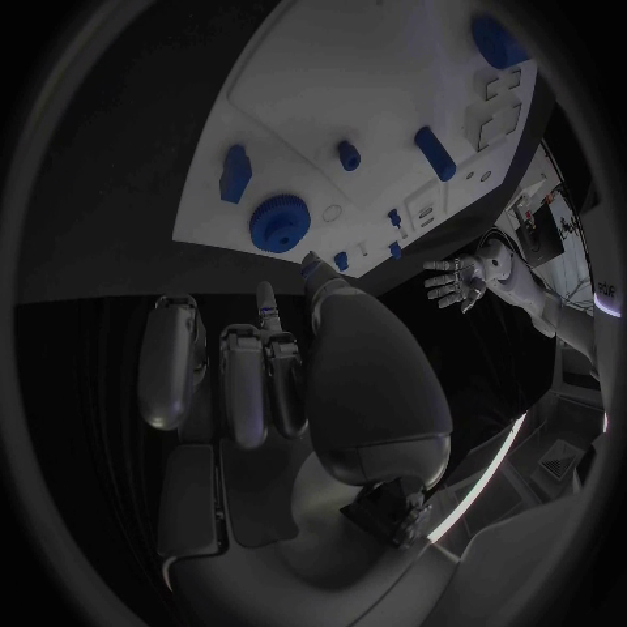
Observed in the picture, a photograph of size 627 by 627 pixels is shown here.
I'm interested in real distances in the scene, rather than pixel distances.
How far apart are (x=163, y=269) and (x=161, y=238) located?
4.4 centimetres

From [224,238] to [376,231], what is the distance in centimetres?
21.8

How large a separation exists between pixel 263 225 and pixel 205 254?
74 mm

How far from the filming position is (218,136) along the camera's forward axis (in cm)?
7.8

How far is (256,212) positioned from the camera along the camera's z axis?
0.459 feet

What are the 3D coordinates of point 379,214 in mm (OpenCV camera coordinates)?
(96, -106, 214)

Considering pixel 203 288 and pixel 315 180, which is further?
pixel 203 288

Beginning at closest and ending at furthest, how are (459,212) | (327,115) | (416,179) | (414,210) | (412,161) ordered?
(327,115), (412,161), (416,179), (414,210), (459,212)

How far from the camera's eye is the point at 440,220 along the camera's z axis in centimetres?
27.4

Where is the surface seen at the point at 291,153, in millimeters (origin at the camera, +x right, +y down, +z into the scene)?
(-12, -92, 107)

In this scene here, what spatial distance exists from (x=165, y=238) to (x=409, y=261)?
22.01 inches

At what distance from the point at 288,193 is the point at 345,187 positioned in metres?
0.050

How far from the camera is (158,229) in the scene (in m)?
0.113

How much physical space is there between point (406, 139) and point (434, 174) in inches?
4.02

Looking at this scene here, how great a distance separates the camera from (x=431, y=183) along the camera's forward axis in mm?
170

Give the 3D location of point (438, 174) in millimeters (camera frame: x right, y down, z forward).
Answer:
(97, -83, 95)

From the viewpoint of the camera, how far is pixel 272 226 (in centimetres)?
14.6

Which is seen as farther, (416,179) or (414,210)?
(414,210)

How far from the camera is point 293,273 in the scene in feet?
0.959

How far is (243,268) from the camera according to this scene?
222 mm

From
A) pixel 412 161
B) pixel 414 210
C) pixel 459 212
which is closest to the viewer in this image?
pixel 412 161

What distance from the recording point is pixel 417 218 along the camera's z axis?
234 millimetres
